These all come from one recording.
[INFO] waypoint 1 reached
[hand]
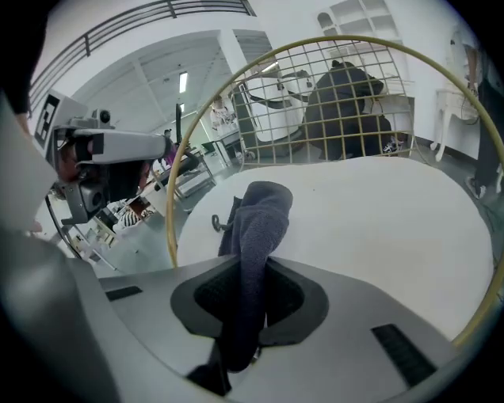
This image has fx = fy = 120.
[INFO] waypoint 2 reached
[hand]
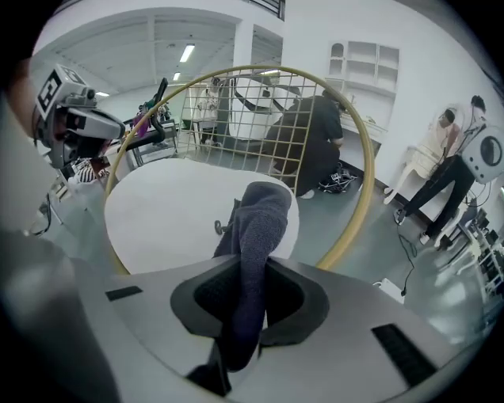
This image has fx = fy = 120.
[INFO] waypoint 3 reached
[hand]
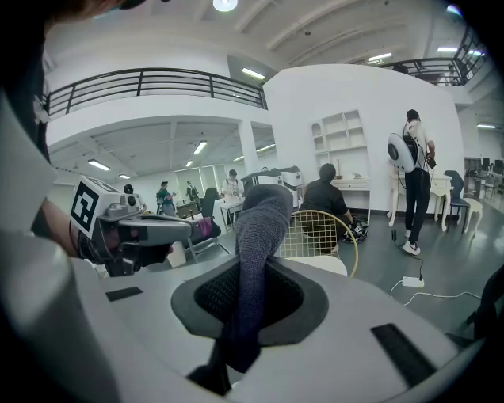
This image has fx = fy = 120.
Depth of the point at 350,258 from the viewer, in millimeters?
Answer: roughly 1053 millimetres
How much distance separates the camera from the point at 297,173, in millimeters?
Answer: roughly 2457 millimetres
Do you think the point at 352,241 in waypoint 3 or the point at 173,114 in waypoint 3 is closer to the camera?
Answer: the point at 352,241 in waypoint 3
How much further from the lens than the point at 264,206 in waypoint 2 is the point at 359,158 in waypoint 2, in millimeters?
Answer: roughly 1282 millimetres
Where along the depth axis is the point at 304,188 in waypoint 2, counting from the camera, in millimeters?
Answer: roughly 945 millimetres
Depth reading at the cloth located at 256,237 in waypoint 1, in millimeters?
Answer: roughly 94 millimetres
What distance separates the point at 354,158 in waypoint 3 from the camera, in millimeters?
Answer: roughly 1700 millimetres
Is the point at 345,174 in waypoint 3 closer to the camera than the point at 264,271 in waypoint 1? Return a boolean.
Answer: false
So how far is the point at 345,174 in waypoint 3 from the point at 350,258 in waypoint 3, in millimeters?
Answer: roughly 1560 millimetres
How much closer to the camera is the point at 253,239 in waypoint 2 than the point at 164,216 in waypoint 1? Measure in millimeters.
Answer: 1349 millimetres
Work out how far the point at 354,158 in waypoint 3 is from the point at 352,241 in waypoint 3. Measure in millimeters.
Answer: roughly 1475 millimetres
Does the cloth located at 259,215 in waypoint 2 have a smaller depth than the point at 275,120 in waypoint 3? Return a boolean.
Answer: true
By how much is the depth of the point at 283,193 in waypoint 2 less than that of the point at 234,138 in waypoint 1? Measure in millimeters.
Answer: 1881 millimetres
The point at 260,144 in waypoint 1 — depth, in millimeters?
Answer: roughly 1510 millimetres
